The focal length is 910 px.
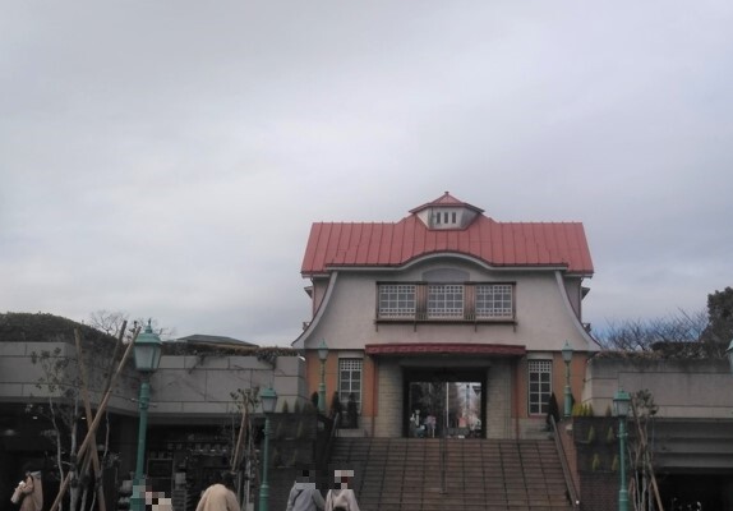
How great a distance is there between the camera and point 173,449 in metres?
30.2

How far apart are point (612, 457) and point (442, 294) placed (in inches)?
502

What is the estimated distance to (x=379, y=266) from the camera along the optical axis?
113 ft

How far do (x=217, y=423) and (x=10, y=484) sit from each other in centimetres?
664

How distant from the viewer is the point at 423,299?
34300 millimetres

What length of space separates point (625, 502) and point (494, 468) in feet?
25.5

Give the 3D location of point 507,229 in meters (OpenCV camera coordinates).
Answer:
(5.74, -1.05, 36.71)

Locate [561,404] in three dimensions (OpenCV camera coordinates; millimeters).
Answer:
(7001, 5349, 32051)

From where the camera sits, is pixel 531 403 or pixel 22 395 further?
pixel 531 403

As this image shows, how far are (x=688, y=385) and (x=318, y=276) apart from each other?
49.3 ft

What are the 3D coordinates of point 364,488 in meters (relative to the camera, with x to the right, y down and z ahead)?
(-0.05, 6.52, 25.07)

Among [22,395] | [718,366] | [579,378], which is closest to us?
[22,395]

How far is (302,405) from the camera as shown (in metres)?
25.2

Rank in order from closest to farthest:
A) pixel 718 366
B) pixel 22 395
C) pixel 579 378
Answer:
pixel 22 395 < pixel 718 366 < pixel 579 378

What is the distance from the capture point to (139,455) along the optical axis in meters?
12.5

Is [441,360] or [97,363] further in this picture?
[441,360]

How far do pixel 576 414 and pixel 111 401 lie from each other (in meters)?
12.5

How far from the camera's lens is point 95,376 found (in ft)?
78.4

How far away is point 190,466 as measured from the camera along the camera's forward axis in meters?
29.9

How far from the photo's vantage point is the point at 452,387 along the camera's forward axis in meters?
71.1

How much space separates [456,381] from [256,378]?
38.4 ft

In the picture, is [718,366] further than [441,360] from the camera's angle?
No

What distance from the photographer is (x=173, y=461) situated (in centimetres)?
3005
